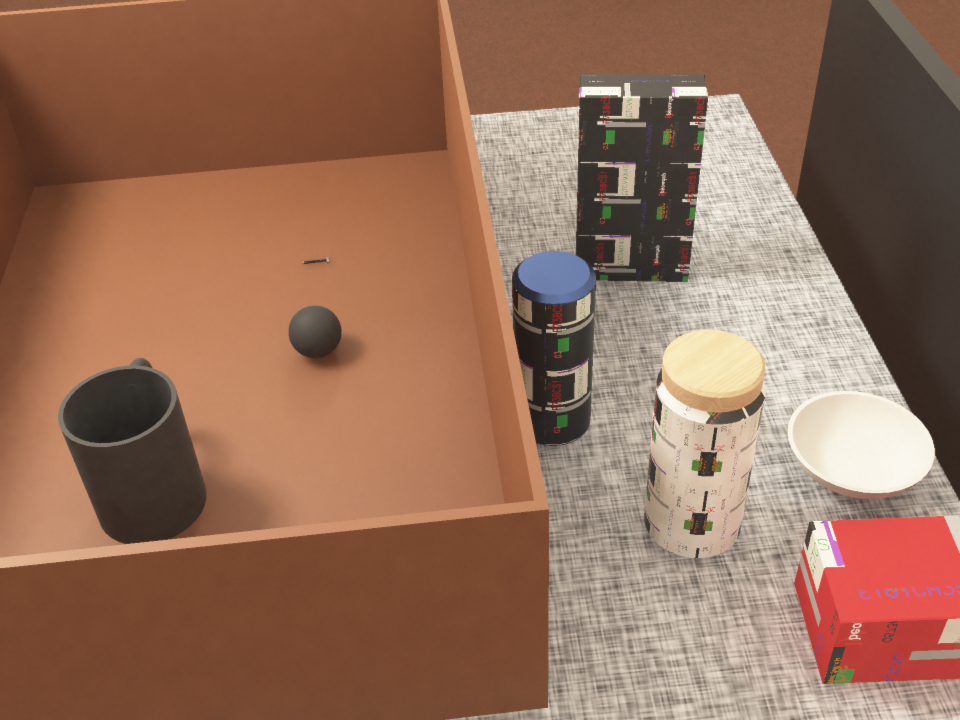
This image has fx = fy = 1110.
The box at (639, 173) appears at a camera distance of 83.5 centimeters.
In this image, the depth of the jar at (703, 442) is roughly 62.0 centimeters.
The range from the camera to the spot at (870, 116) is 101.2 centimeters.
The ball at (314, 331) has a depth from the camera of 81.7 centimeters.
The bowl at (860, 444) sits 75.6 centimeters from the camera.
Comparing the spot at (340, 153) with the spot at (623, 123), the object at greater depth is the spot at (340, 153).
